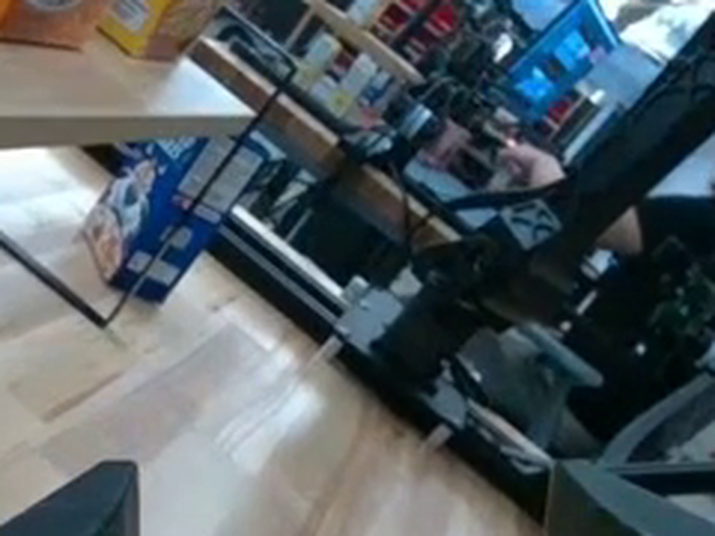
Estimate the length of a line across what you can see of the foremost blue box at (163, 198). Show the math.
True size ≈ 7.4 cm
Opposite edges: (122, 170), (215, 234)
Size in pixels = √((215 − 122)² + (234 − 170)²) = 113 px
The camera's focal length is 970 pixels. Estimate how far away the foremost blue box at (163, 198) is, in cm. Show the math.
Distance = focal length × true size ÷ size in pixels = 970 × 7.4 ÷ 113 = 63.5 cm
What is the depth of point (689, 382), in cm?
174.1
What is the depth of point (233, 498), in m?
0.487
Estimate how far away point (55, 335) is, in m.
0.503
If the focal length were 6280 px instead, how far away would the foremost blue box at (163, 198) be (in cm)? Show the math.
Distance = focal length × true size ÷ size in pixels = 6280 × 7.4 ÷ 113 = 411.3 cm
